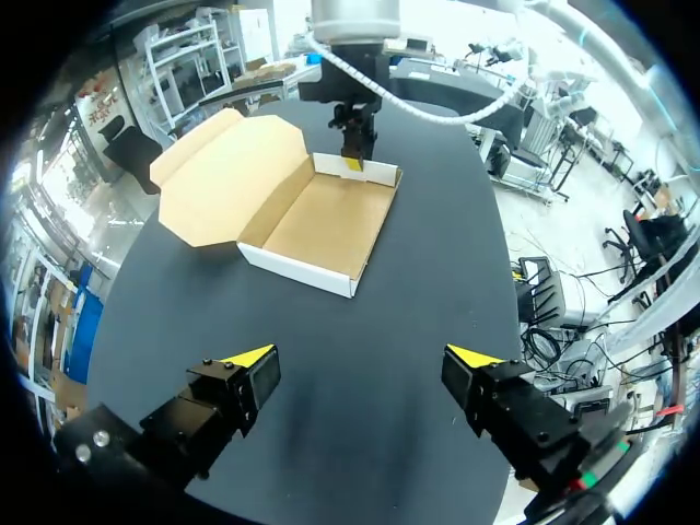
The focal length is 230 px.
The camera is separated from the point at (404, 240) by 29.3 centimeters.
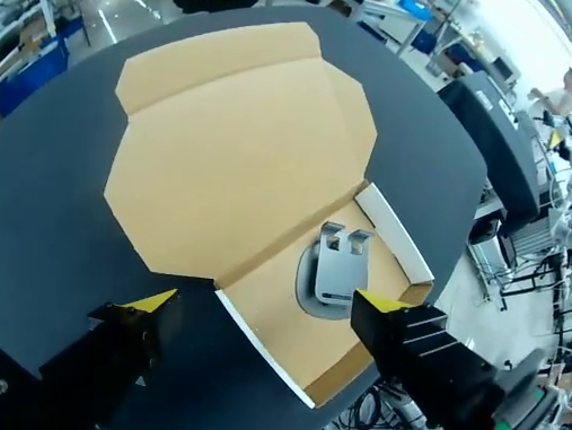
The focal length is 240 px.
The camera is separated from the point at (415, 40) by 245.5 centimeters.
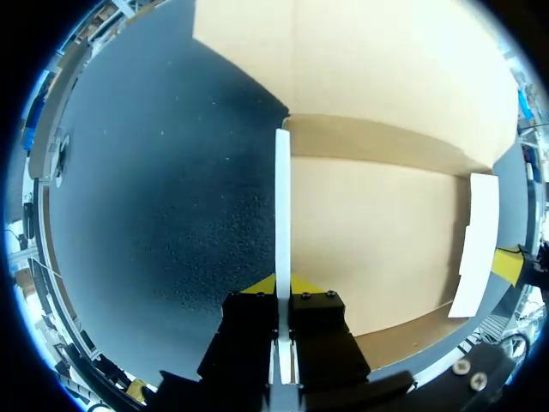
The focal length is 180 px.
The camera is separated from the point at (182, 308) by 12.0 centimeters.
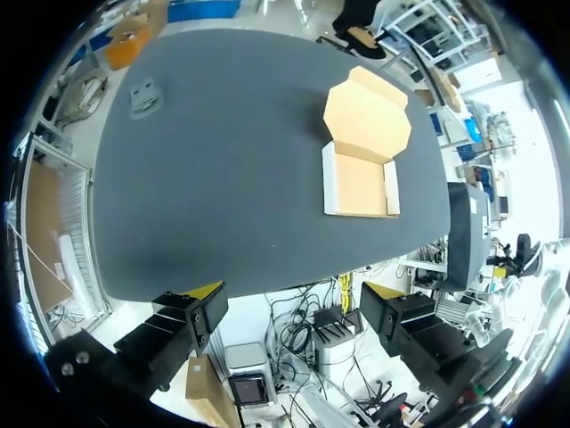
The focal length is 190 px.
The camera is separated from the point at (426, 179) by 55.3 centimeters.
